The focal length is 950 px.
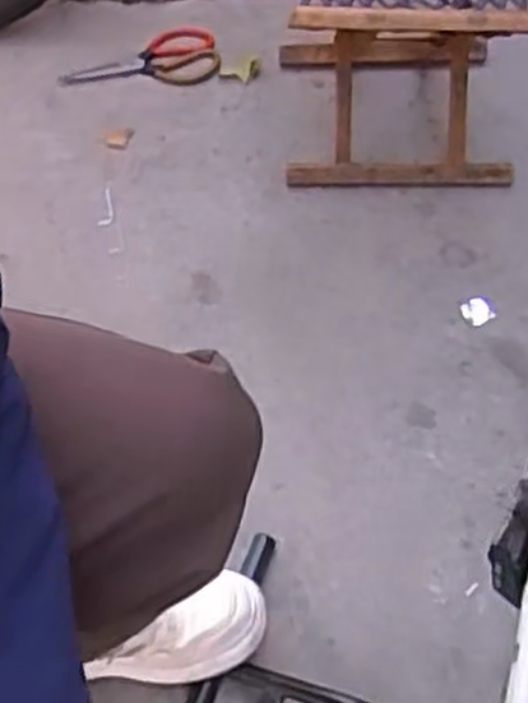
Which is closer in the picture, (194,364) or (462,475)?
(194,364)

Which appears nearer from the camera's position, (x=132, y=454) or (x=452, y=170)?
(x=132, y=454)

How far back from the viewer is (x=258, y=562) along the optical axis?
3.360ft

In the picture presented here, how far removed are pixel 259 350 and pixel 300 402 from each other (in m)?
0.083

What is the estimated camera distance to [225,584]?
3.051 ft

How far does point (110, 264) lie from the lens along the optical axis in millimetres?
1231

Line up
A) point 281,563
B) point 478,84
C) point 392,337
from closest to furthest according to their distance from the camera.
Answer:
point 281,563
point 392,337
point 478,84

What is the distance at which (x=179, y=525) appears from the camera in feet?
1.858

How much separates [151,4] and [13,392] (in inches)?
45.95

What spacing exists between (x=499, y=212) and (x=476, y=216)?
0.099 ft

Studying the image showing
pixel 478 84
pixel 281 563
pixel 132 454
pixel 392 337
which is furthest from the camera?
pixel 478 84

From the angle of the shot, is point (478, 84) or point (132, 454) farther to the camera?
point (478, 84)

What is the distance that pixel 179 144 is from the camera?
132.0 centimetres

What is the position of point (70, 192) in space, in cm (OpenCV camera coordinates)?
(-26.0, -21.5, 127.4)

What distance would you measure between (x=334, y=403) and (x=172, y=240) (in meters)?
0.317

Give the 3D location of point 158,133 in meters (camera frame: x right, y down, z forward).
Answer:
(-0.148, -0.307, 1.325)

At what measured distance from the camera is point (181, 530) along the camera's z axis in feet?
1.862

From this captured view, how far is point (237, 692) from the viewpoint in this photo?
36.95 inches

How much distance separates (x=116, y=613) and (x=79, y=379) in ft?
0.478

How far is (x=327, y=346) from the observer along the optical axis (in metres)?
1.139

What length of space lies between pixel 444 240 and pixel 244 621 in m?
0.547

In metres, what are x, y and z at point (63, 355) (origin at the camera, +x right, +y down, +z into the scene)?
(-0.118, 0.002, 0.566)

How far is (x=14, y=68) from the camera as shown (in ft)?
4.481
